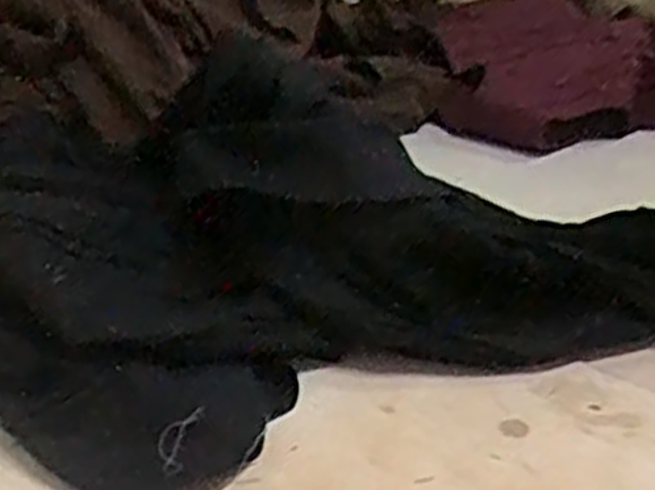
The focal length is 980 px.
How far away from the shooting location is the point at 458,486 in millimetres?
551

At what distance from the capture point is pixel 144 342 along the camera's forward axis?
57.1 centimetres

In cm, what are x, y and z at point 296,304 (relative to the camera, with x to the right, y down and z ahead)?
(-2.1, 4.0, 66.0)

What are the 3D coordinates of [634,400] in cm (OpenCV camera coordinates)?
(20.7, 10.5, 66.6)

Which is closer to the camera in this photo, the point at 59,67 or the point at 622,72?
the point at 59,67

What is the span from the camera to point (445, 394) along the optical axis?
643mm

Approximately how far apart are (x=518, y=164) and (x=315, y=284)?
0.527 m

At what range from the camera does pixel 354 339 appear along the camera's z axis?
0.672 metres

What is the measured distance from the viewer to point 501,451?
58.9 cm

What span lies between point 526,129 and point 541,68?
3.01 inches

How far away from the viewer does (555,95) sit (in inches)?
47.46

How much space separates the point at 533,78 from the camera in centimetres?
118.2

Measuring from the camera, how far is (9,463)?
1.731 ft

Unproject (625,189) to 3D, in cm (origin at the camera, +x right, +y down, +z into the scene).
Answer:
(32.4, -6.0, 108.1)

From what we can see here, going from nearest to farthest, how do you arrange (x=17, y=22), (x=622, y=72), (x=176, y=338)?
(x=176, y=338)
(x=17, y=22)
(x=622, y=72)

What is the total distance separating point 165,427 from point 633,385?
337 millimetres

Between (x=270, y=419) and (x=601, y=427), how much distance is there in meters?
0.219

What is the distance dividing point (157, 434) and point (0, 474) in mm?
86

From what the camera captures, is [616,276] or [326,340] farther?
[616,276]

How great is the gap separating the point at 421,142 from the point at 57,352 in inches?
29.02

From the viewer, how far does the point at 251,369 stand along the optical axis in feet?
1.952

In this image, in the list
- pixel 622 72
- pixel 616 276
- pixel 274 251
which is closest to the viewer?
pixel 274 251

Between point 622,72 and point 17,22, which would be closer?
point 17,22
